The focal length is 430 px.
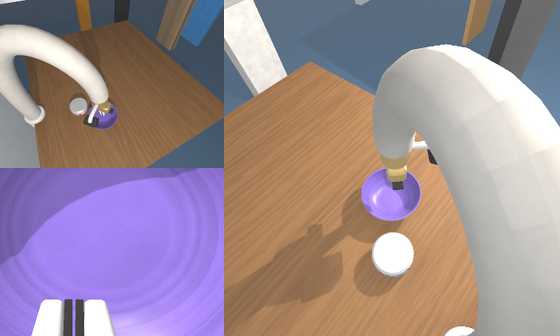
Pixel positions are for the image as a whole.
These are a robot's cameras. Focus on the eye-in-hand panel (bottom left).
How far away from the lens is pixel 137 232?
0.180 m

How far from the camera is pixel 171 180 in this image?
0.169m

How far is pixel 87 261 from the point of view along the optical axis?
18.7 centimetres

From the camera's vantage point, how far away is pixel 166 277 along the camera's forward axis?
7.52 inches

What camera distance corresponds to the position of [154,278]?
0.192m

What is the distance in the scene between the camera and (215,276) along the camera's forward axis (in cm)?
18.2

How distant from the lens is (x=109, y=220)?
177 millimetres

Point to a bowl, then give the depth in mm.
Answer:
(112, 230), 179 mm
